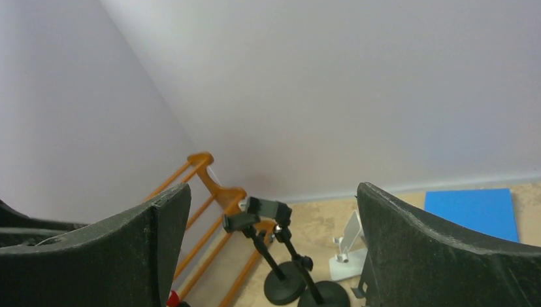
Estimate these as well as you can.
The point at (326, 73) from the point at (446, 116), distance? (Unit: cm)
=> roughly 28.2 centimeters
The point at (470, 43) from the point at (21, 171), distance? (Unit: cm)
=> roughly 96.5 centimeters
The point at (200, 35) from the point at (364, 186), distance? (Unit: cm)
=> roughly 73.4 centimeters
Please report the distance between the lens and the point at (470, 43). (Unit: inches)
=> roughly 20.5 inches
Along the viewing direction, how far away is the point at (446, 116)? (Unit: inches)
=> roughly 24.0 inches
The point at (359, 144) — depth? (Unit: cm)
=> roughly 74.2 centimeters
